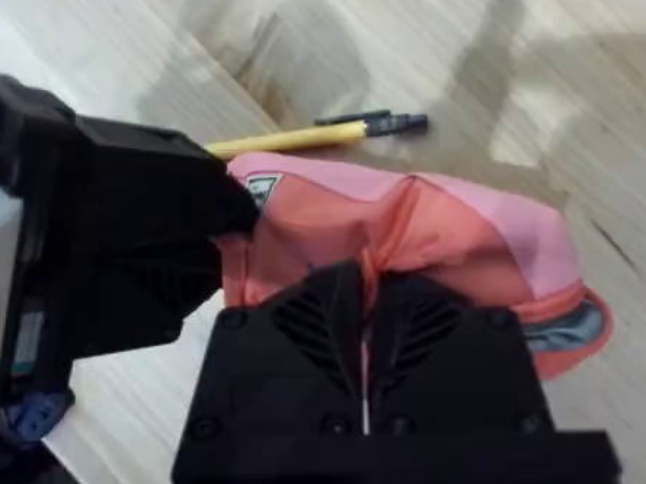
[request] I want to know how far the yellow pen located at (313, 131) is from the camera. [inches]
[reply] The camera is 11.7 in from the yellow pen located at (313, 131).
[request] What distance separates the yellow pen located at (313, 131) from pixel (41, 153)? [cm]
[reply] Close to 16.2 cm.
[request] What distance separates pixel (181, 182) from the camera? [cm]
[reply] The camera is 20.5 cm from pixel (181, 182).
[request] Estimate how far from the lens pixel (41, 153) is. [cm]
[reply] Around 15.9 cm.
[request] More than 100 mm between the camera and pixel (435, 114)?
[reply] yes
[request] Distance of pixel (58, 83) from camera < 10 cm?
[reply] no
